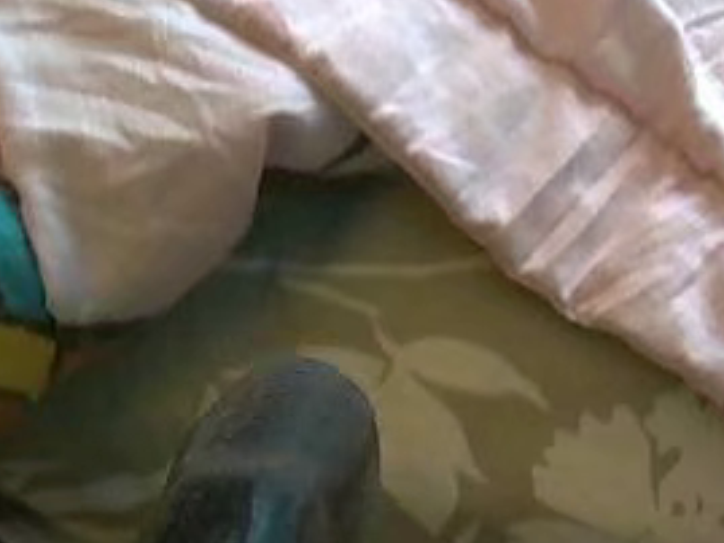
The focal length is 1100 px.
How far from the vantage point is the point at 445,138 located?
0.278 metres

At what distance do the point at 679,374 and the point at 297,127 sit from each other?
11.4 cm

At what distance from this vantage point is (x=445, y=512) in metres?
0.308

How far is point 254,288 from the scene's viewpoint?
1.000 feet

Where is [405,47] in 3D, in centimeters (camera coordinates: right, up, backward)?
(1.1, 5.6, -28.3)

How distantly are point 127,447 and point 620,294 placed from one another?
14.7 centimetres

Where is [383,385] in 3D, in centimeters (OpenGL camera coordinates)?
(0.6, -3.2, -30.2)

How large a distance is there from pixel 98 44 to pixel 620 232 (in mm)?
133

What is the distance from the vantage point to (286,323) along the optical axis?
30.4cm

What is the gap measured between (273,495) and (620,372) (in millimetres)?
229

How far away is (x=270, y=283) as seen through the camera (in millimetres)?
304

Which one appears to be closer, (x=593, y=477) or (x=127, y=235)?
(x=127, y=235)

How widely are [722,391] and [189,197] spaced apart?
14.0cm

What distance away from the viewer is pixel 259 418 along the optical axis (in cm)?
8.8

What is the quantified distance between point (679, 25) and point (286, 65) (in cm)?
10.6

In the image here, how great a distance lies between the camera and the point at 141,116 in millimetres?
260

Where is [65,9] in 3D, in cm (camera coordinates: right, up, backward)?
(-6.6, 5.9, -26.6)

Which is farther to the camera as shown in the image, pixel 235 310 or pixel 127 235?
pixel 235 310

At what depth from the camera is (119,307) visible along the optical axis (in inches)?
10.54

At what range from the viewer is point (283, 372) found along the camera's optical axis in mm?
100
